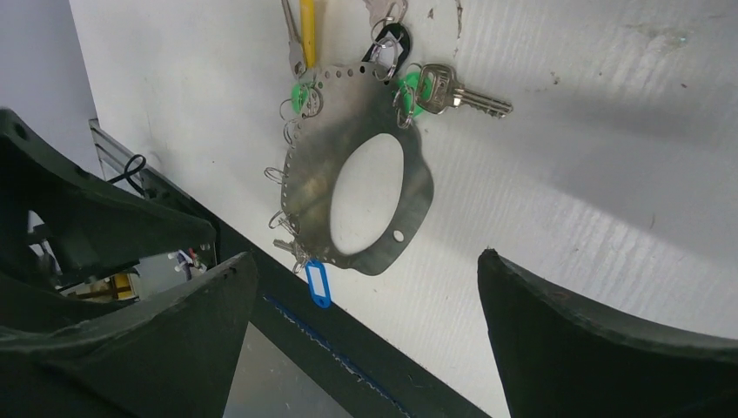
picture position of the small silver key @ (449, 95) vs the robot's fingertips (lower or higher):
Higher.
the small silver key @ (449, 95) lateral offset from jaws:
Right by 1.7in.
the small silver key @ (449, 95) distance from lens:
7.8in.
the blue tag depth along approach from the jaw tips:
3.6in.
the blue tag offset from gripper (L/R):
Left by 1.9in.
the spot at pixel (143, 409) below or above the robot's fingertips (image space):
Below.
